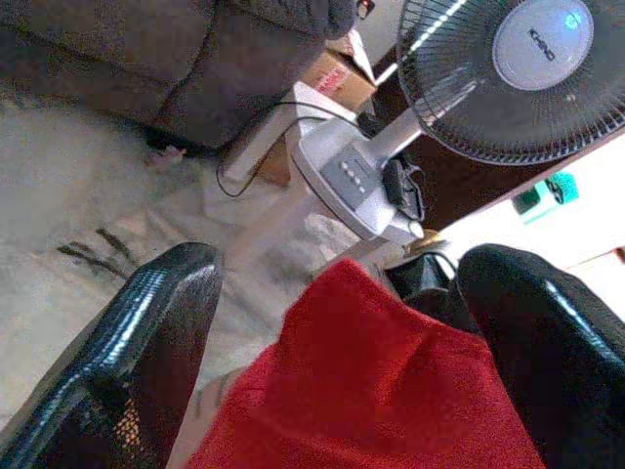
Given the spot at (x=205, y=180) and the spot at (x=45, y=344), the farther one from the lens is the spot at (x=205, y=180).
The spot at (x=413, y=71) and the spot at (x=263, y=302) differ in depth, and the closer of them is the spot at (x=413, y=71).
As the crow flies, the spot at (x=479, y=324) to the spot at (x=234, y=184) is 1056 mm.
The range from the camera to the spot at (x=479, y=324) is 94 mm.
